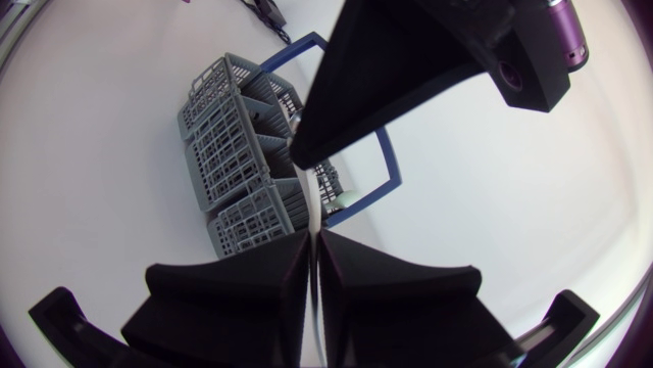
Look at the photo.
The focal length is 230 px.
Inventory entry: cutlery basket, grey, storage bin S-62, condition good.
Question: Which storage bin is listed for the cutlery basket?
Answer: The cutlery basket is listed under storage bin S-62.

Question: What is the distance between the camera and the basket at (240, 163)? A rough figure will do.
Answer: 0.21 metres

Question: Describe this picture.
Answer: A black gripper holds a thin pale object near a grey slotted basket with a blue handle on a white surface.

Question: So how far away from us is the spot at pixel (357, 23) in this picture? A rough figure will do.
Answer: 0.07 metres

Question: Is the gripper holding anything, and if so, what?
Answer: It is holding a thin, pale, long object between its dark fingers.

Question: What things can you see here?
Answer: Grey basket, blue handle, black gripper, pale thin object, white surface

